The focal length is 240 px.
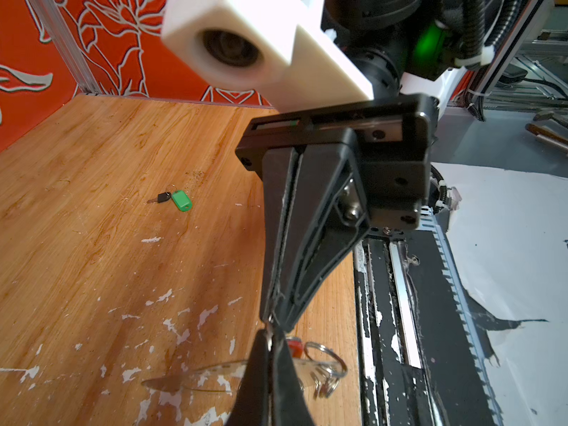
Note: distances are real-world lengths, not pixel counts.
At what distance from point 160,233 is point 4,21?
0.601 m

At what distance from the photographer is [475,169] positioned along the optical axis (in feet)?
1.517

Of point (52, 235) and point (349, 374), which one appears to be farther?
point (52, 235)

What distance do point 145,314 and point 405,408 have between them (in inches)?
11.73

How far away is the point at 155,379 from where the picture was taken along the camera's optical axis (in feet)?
0.810

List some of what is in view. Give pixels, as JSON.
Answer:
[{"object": "orange key", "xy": [293, 348]}]

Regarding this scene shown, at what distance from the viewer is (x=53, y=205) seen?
0.380 meters

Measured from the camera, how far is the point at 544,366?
276 millimetres

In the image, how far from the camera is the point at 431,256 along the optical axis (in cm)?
34.8

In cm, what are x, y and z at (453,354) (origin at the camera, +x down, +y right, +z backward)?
(14.4, 18.2, -27.8)

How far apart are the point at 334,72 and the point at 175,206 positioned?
35.9 cm

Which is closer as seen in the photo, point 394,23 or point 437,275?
point 394,23

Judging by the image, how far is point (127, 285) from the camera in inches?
11.98

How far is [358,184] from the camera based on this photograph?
123 millimetres

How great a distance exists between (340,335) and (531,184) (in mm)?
434

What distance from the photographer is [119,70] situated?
0.644 m

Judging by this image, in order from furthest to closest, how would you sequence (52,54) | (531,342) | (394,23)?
(52,54), (531,342), (394,23)

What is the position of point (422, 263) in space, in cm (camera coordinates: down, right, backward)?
(6.4, 18.7, -34.2)
